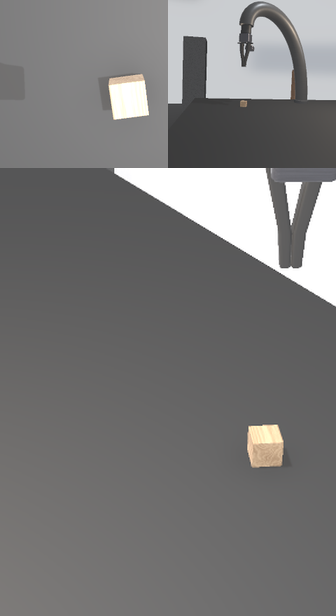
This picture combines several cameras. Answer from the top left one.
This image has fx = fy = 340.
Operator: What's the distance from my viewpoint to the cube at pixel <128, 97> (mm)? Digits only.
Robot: 280
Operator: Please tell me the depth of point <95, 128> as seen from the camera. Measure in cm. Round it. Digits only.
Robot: 32
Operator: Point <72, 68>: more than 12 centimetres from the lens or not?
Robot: yes
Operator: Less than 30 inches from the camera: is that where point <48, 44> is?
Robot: yes
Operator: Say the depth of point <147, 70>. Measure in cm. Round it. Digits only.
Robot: 30
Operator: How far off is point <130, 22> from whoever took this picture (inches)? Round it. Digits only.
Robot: 12
